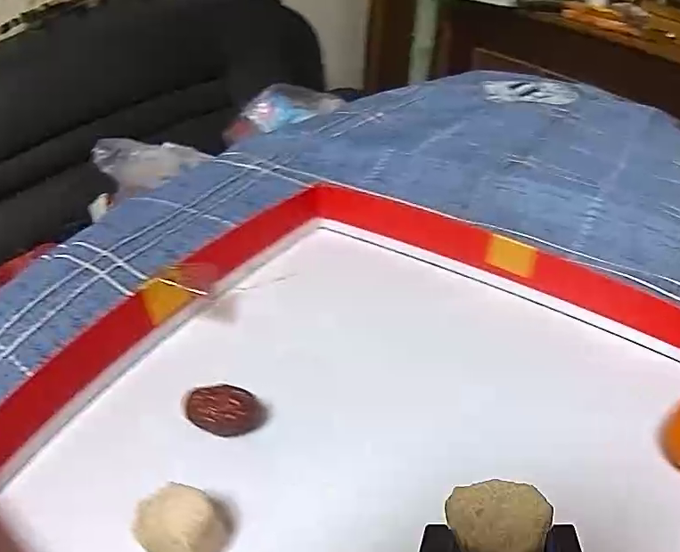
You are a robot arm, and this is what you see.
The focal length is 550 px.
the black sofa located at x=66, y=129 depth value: 98.4 cm
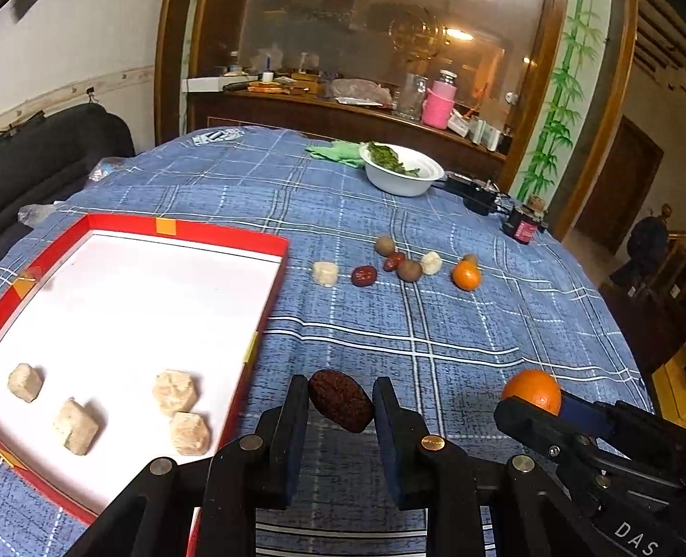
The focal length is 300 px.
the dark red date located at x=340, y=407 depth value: 10.5 cm
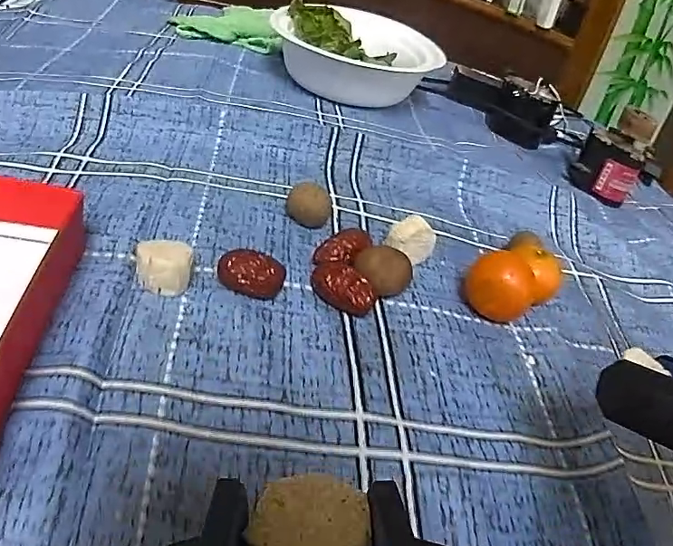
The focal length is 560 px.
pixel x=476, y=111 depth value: 53.6 cm
